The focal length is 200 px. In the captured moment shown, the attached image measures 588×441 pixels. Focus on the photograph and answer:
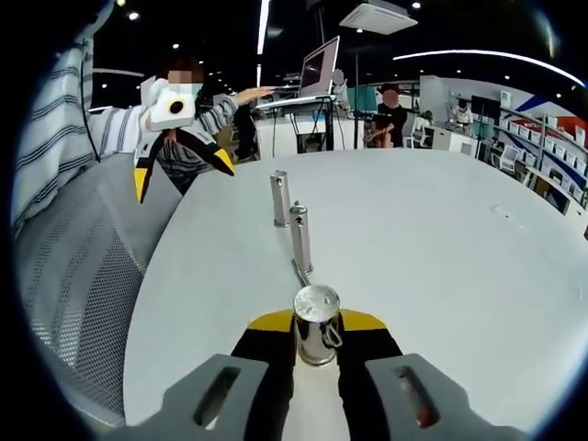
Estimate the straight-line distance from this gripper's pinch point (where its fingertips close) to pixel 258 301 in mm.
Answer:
51

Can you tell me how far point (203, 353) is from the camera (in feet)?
0.351

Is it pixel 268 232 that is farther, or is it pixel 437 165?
pixel 437 165

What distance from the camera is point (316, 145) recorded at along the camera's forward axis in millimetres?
2480

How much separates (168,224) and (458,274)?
1.326 feet

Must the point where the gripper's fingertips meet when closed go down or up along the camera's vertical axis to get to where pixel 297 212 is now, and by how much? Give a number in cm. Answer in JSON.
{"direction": "up", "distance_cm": 7.1}

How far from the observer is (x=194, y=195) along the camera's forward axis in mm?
356

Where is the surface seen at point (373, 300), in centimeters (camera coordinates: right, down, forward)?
(5.5, 6.2, 14.5)

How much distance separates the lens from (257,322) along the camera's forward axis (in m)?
0.090

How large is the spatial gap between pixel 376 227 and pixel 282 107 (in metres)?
0.510

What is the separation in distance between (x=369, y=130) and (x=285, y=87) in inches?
144.31

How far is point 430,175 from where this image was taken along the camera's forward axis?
0.394 meters

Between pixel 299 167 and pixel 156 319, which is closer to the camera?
pixel 156 319

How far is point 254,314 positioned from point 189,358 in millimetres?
67

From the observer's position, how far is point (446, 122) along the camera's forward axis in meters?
3.510

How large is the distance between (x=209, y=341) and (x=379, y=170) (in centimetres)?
43.7

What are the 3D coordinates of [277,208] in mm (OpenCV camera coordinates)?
(-34, -20, 227)

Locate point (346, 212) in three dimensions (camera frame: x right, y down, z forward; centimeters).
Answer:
(5.5, -1.7, 26.2)

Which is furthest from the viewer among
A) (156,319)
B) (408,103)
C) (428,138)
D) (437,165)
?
(408,103)

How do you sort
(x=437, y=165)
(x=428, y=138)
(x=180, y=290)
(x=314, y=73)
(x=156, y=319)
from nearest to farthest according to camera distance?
(x=156, y=319) < (x=180, y=290) < (x=437, y=165) < (x=314, y=73) < (x=428, y=138)

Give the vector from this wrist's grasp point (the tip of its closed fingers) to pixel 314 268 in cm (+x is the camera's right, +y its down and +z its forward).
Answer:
(0.4, -2.1, 5.4)

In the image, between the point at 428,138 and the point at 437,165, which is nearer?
the point at 437,165

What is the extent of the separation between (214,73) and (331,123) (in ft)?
17.026

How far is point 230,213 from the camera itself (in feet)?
0.909

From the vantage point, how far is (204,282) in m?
0.167

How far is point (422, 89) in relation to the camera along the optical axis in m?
3.964

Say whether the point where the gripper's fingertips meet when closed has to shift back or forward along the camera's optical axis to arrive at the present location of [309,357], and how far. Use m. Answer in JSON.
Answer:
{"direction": "back", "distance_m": 0.025}
